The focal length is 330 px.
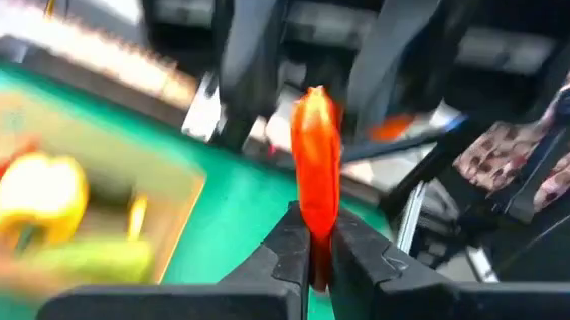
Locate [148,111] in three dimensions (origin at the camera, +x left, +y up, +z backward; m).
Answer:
(0.228, 0.082, -0.545)

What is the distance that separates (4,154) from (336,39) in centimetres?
42.3

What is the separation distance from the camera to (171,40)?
6.65 inches

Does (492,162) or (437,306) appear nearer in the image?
(437,306)

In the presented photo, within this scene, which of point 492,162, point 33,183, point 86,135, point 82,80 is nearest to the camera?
point 33,183

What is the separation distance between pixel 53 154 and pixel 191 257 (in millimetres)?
218

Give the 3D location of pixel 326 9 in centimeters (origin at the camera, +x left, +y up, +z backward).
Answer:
(-1.8, 6.6, -14.2)

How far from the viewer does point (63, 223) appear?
30.7 centimetres

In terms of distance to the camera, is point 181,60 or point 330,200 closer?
point 330,200

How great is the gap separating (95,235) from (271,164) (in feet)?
1.042

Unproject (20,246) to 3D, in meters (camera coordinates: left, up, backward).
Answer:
(0.237, -0.077, -0.290)

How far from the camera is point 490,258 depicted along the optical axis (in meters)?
2.234

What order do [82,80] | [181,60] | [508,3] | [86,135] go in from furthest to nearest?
1. [82,80]
2. [86,135]
3. [181,60]
4. [508,3]

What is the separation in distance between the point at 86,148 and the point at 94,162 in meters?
0.021

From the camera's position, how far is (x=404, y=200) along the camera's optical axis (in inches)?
26.37

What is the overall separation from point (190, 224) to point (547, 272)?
229.6cm

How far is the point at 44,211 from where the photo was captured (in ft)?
0.966

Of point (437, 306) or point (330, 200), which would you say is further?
point (330, 200)

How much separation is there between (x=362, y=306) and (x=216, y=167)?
0.501 m

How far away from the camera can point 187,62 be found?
165 millimetres

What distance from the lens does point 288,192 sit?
59.3cm

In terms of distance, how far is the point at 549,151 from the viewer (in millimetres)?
629

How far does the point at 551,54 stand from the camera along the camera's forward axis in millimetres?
124
